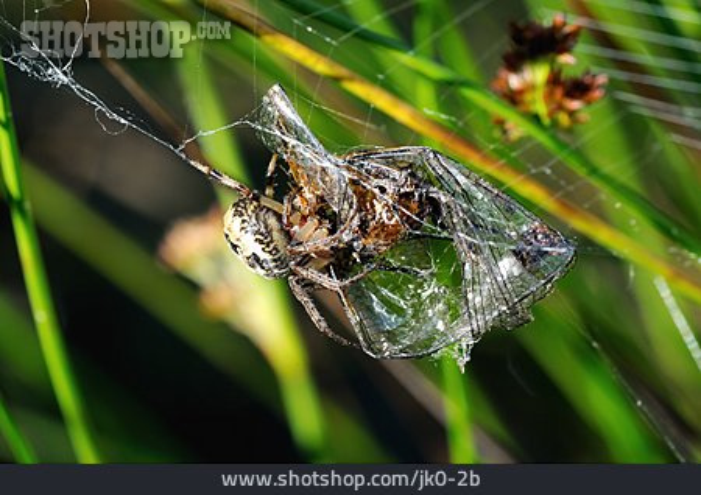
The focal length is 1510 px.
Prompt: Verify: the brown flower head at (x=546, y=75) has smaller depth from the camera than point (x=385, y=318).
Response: no

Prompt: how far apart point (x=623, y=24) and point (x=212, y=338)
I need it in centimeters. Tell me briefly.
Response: Point (x=623, y=24) and point (x=212, y=338) are 8.9cm apart.

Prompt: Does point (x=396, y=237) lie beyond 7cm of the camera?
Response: yes

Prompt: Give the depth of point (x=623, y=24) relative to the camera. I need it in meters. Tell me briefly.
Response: The z-distance from the camera to point (x=623, y=24) is 0.232m.

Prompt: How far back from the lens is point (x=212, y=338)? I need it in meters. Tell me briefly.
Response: Point (x=212, y=338) has a depth from the camera of 0.264m.

